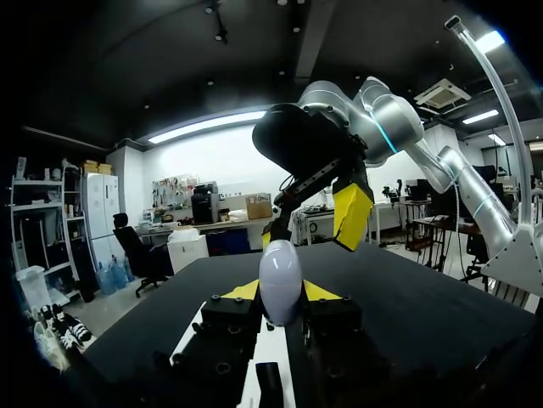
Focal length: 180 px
1. Let me know the depth of point [287, 260]. Measure in inches. Round it.
4 inches
2. Point [252, 229] further away than point [361, 281]? Return a boolean.
true
3. Work out how far point [252, 229] is from point [206, 296]. Measure in inches. Round it.
107 inches
4. How far away from the viewer does point [188, 82] sit, in inches? Round it.
85 inches
